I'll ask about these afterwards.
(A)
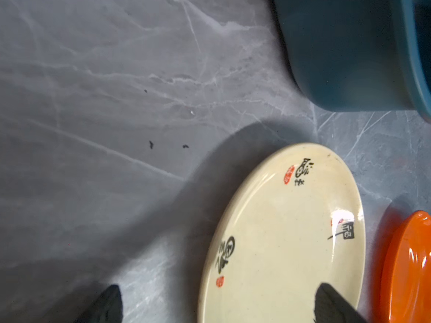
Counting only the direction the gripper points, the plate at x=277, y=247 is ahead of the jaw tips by 2 in.
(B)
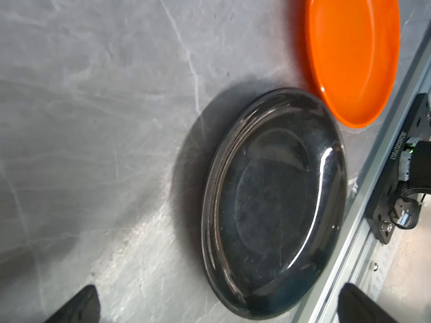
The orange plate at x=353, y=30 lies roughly 10 in from the fingertips.
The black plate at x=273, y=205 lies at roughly 7 in from the camera.
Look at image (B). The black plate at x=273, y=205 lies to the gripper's right.
